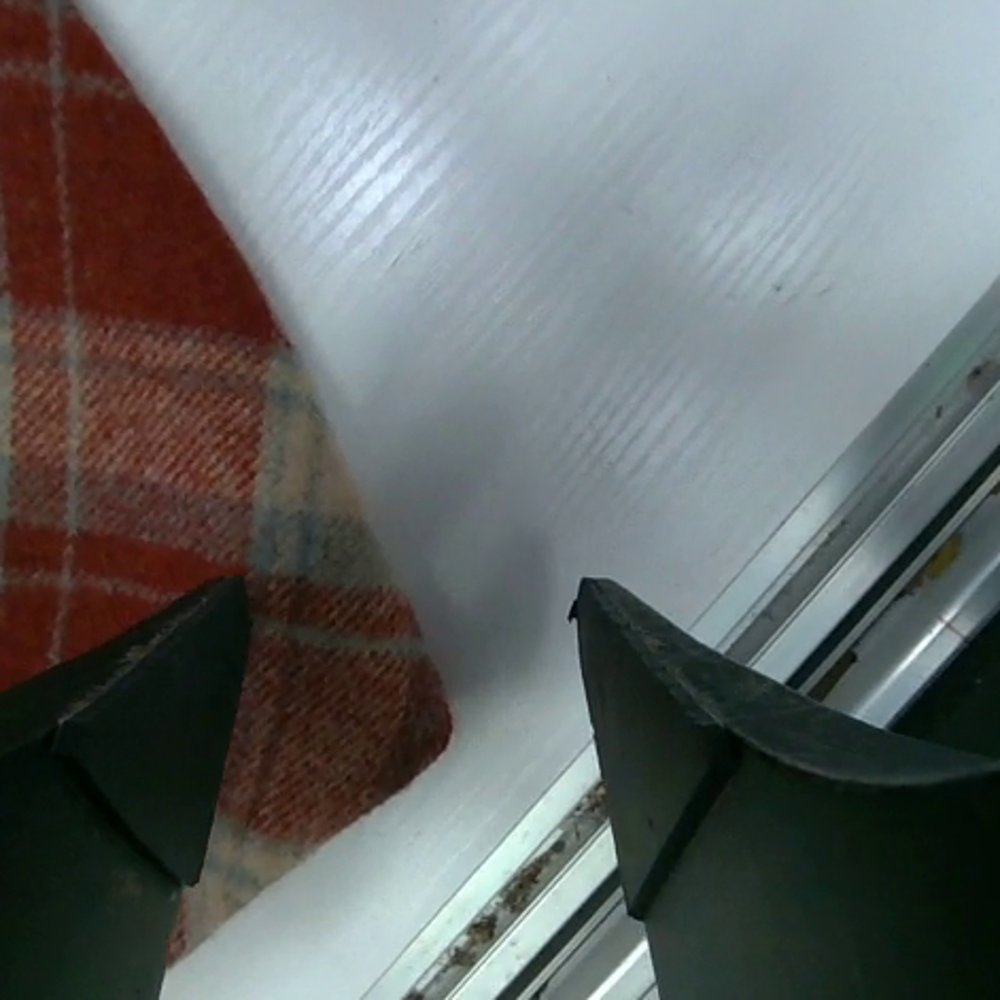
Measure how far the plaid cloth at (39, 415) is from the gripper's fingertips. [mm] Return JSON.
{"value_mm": 77}

